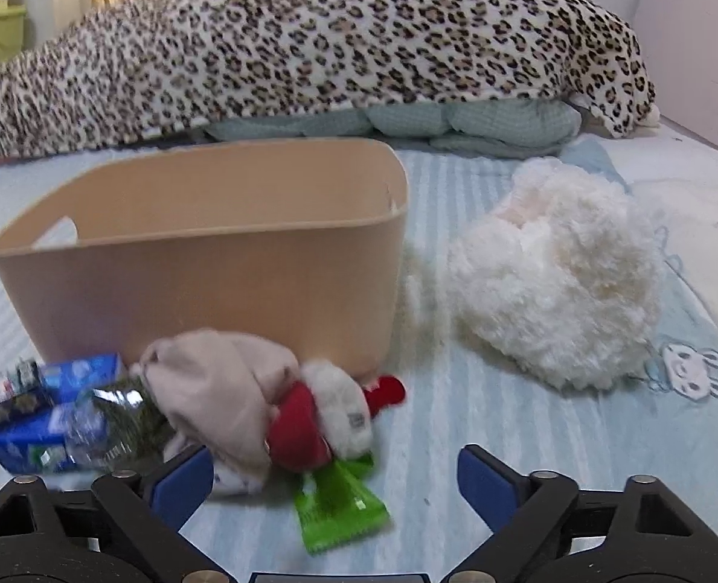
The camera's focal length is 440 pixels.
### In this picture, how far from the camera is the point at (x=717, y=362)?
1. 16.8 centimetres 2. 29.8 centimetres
2. 29.8 centimetres

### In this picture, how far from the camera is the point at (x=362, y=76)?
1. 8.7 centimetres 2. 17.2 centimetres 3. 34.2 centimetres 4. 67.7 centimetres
4. 67.7 centimetres

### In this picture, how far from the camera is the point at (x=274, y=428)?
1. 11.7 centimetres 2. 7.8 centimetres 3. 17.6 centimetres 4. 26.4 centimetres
3. 17.6 centimetres

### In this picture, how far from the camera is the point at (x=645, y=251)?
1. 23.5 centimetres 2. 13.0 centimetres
1. 23.5 centimetres

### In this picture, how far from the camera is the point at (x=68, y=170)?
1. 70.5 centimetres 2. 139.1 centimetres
1. 70.5 centimetres

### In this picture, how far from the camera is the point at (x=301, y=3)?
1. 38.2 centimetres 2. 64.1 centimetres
2. 64.1 centimetres

